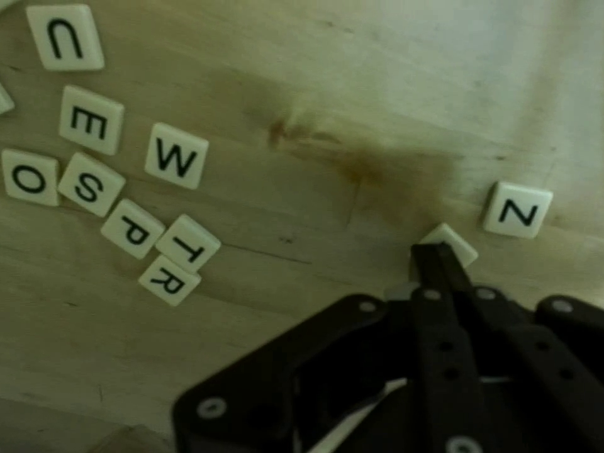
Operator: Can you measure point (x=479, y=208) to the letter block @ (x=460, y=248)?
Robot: Point (x=479, y=208) and the letter block @ (x=460, y=248) sit about 1.7 centimetres from each other.
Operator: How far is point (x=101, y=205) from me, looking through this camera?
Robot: In this image, the depth of point (x=101, y=205) is roughly 17.7 centimetres.
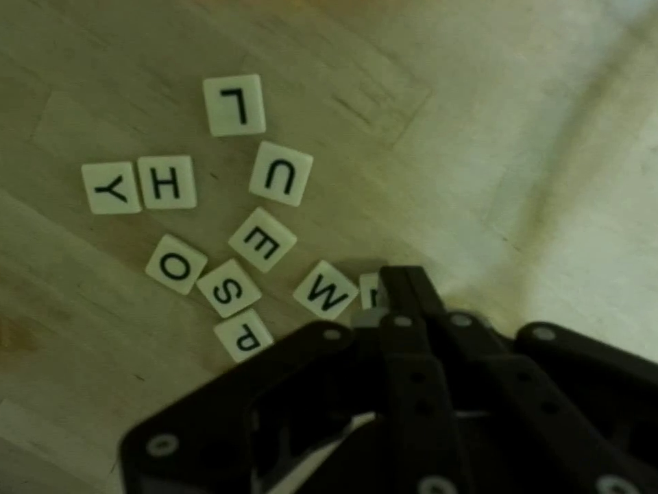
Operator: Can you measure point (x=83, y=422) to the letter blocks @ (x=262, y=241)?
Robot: Point (x=83, y=422) and the letter blocks @ (x=262, y=241) sit about 12.8 centimetres from each other.
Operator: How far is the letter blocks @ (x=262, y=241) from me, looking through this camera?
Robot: In this image, the depth of the letter blocks @ (x=262, y=241) is roughly 18.1 centimetres.
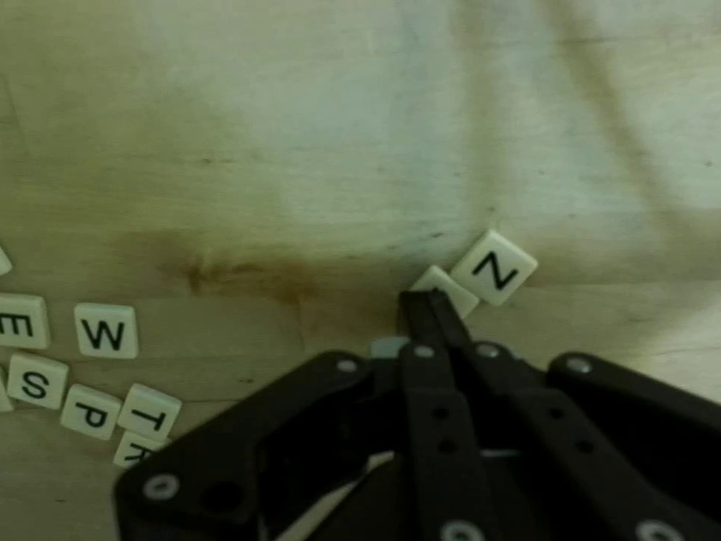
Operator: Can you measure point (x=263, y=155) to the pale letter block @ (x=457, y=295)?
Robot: Point (x=263, y=155) and the pale letter block @ (x=457, y=295) sit about 7.3 centimetres from each other.
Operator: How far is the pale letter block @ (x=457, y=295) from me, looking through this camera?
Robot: In this image, the depth of the pale letter block @ (x=457, y=295) is roughly 17.4 centimetres.
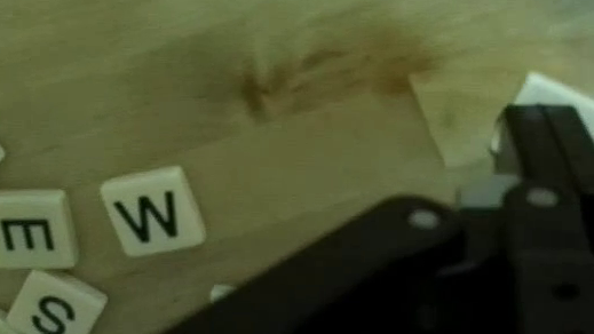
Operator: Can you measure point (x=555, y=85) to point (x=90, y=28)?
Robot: Point (x=555, y=85) and point (x=90, y=28) sit about 9.6 centimetres from each other.
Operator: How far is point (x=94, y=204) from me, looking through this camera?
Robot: In this image, the depth of point (x=94, y=204) is roughly 19.7 centimetres.
